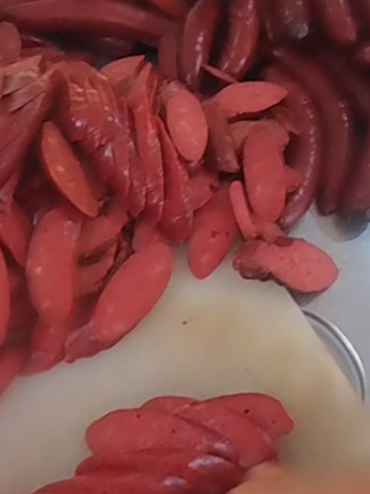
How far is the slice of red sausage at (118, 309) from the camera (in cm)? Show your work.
Edges: (163, 242), (70, 362)
True size ~ 12.4 cm
Size in the image = sqrt((163 - 70)**2 + (362 - 242)**2) = 152 px
Focal length ~ 540 px
Distance from the camera = focal length * true size / size in the image = 540 * 12.4 / 152 = 44.1 cm
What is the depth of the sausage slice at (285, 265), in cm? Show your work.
Edges: (238, 249), (337, 277)
True size ~ 9.1 cm
Size in the image = sqrt((337 - 238)**2 + (277 - 249)**2) = 103 px
Distance from the camera = focal length * true size / size in the image = 540 * 9.1 / 103 = 47.7 cm
